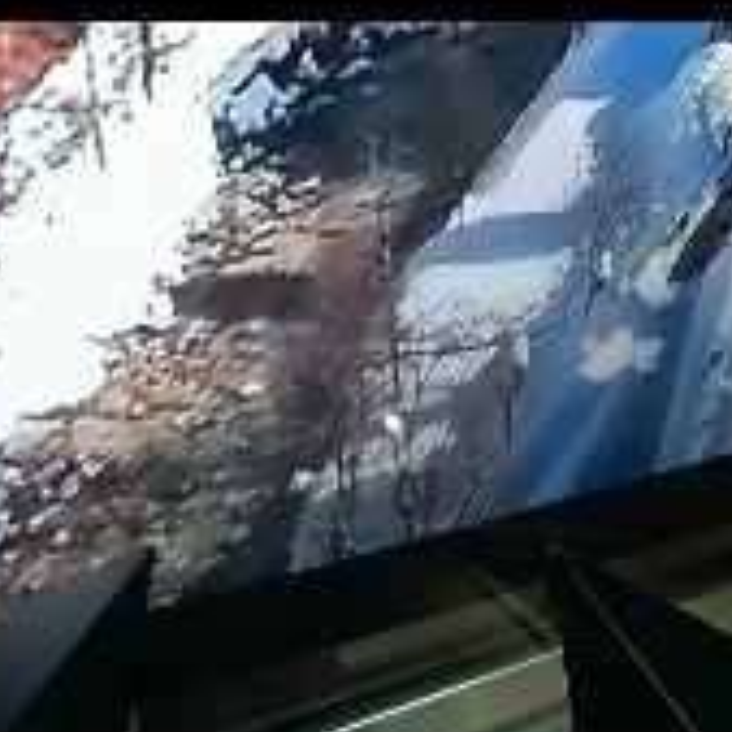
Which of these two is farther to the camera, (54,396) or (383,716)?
(383,716)

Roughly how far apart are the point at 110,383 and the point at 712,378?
0.697ft

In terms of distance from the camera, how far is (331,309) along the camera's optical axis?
0.278 m

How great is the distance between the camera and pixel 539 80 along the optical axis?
284 mm

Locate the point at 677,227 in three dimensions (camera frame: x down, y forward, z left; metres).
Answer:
(-0.043, 0.329, -0.097)

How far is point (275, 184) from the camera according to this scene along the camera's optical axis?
25.7cm

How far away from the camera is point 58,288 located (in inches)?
9.43

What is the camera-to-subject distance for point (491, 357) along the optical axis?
31.2cm

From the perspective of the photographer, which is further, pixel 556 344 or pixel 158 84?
pixel 556 344

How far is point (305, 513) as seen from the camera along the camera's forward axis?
11.81 inches

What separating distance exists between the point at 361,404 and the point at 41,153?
0.113 m

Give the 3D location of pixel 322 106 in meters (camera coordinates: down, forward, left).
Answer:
(-0.063, 0.256, 0.011)

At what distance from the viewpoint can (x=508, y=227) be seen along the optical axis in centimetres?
29.7

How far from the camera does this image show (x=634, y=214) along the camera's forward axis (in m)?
0.318

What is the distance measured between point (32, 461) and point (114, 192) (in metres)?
0.069

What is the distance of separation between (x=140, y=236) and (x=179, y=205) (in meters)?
0.012

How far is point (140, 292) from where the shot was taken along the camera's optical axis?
0.820 feet

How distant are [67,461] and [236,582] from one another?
2.65 inches

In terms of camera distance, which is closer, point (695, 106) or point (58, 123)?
point (58, 123)

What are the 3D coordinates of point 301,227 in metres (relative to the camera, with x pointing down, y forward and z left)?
(-0.035, 0.265, 0.016)

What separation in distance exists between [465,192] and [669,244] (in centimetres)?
8.1
